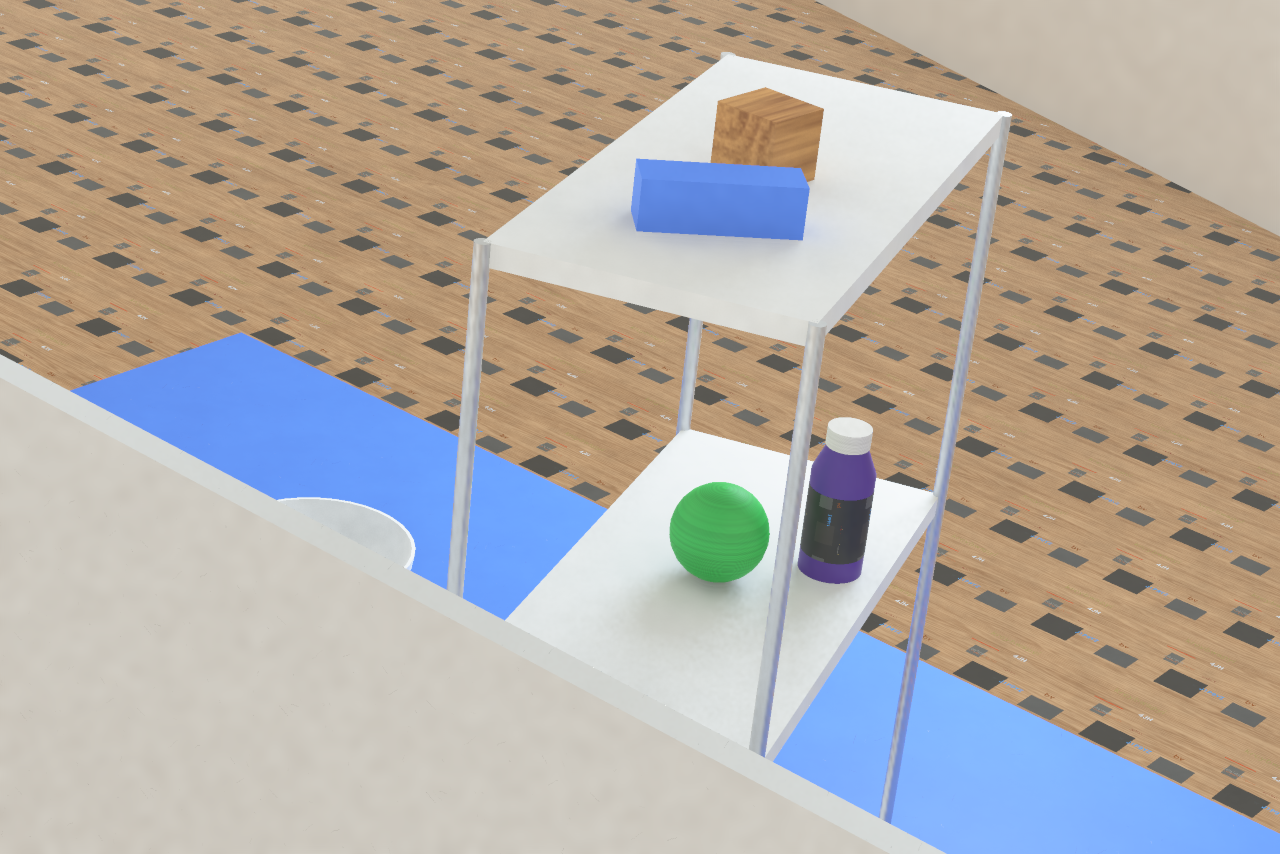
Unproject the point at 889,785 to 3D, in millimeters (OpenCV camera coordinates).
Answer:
(190, 274, 2006)

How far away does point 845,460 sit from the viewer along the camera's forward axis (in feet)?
5.684

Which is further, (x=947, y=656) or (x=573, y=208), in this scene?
(x=947, y=656)

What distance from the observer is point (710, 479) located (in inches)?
74.27

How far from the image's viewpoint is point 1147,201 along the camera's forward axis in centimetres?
595.7

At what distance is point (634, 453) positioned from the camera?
4.549m

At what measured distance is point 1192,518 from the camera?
4.539m

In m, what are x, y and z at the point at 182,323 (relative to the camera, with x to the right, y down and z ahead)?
(-0.843, -0.191, 4.844)

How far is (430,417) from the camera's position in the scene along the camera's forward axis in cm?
459.5

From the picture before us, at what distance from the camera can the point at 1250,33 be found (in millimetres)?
5815

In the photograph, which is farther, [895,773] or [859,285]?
[895,773]

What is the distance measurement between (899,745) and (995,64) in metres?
4.751

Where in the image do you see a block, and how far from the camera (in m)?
(719, 199), 1.512 m

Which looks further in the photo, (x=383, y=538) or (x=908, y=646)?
(x=383, y=538)

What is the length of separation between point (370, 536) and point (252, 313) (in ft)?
8.714

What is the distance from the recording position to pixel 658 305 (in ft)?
4.767

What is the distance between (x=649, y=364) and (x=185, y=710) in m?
3.384

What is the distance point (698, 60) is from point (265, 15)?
1.082 meters
